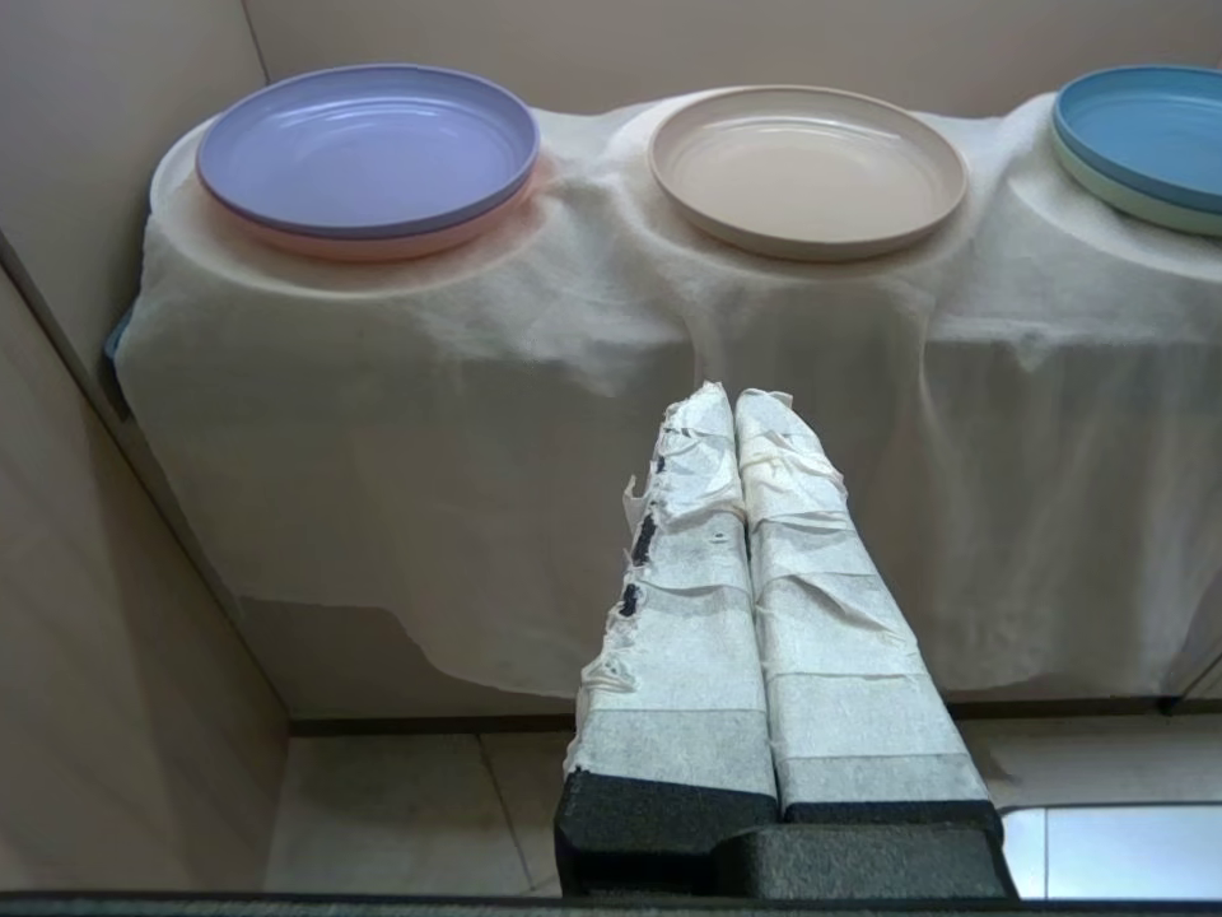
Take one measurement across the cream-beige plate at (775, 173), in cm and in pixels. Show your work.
Actual span: about 19.2 cm
Endpoints: (654, 173), (966, 173)
Apparent span = 966 - 654 = 312 px
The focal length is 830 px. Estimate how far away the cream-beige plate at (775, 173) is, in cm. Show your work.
Depth = focal length * actual span / apparent span = 830 * 19.2 / 312 = 51.1 cm
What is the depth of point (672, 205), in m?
0.49
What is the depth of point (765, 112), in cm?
57.4
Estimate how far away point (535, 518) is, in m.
0.49
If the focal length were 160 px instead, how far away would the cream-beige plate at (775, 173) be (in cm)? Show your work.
Depth = focal length * actual span / apparent span = 160 * 19.2 / 312 = 9.8 cm
